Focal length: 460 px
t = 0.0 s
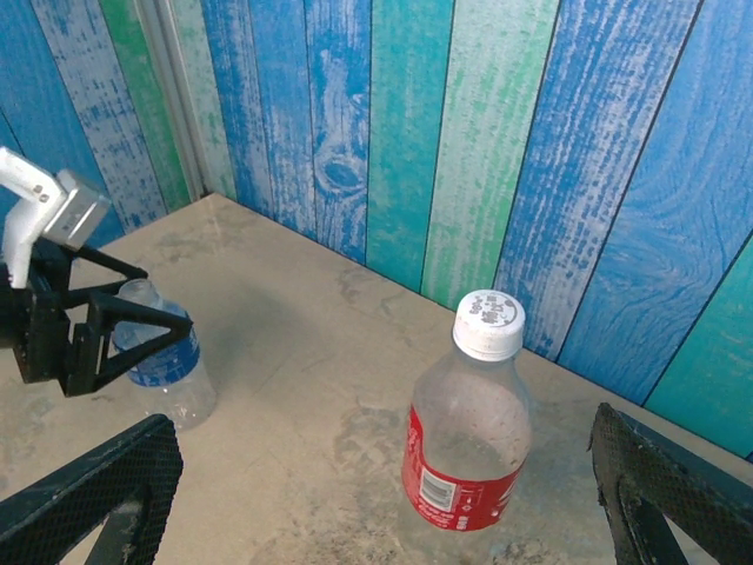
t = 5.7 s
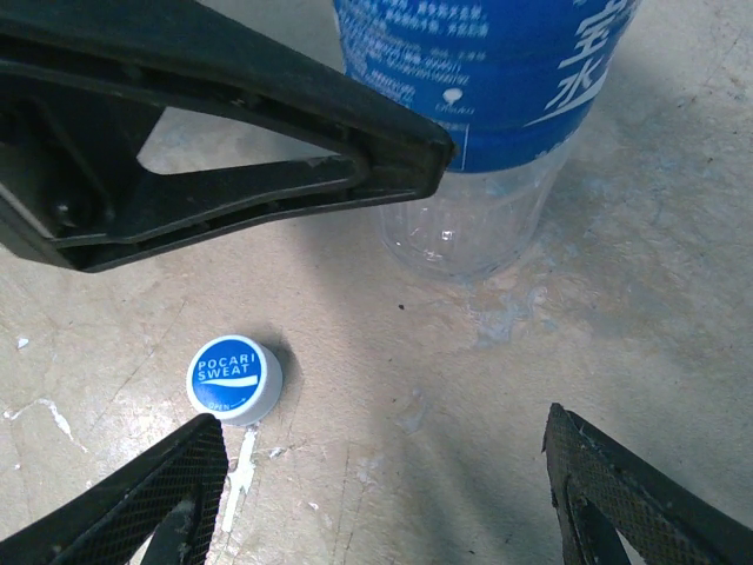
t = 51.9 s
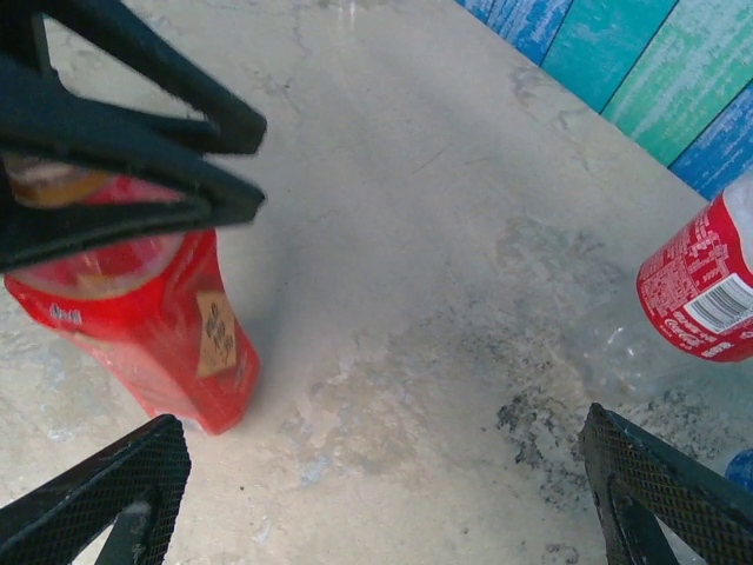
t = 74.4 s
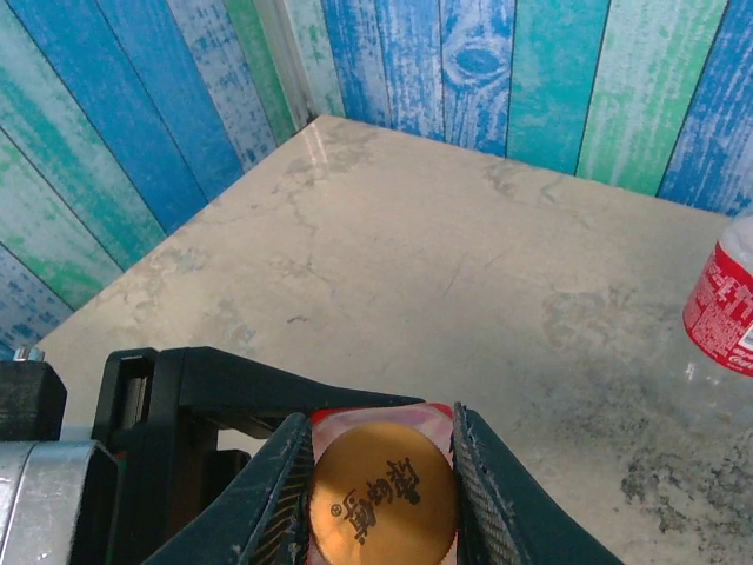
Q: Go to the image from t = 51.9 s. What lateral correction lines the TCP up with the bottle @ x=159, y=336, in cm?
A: My estimate is 8.2 cm to the left.
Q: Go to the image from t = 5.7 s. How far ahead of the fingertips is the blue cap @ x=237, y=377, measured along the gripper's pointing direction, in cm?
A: Looks like 5.1 cm.
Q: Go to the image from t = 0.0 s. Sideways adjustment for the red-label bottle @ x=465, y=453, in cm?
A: I'd say 4.2 cm to the right.
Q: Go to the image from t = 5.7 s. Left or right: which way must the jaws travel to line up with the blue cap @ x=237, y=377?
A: Left, I think.
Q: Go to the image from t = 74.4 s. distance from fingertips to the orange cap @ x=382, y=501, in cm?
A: Roughly 2.2 cm.
